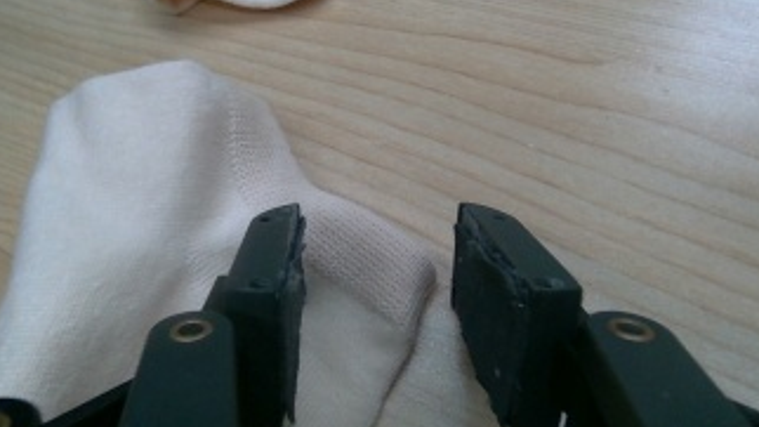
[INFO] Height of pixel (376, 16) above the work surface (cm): 0.0
